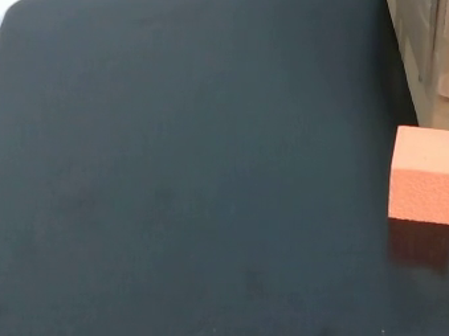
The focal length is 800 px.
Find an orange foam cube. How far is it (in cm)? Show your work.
Location: (427, 168)
Endpoints: (421, 220), (432, 128)
Size in the image = sqrt((432 - 421)^2 + (220 - 128)^2) = 93 px
True size ≈ 5.1 cm
Depth = focal length * true size / size in the image = 800 * 5.1 / 93 = 43.9 cm
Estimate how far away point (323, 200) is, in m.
0.446
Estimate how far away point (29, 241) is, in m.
0.418
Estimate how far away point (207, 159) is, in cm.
47.1
